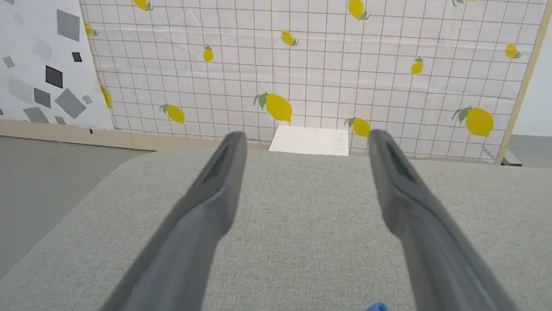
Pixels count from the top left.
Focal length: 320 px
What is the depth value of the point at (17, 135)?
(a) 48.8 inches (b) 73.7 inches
a
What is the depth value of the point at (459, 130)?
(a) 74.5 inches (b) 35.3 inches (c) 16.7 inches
b
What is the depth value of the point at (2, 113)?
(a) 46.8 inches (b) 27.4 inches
a
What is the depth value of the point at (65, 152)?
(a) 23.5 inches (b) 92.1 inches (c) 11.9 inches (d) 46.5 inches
d
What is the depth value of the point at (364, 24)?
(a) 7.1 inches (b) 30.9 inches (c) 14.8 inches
b
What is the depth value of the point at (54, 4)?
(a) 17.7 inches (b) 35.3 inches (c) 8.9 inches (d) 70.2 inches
b
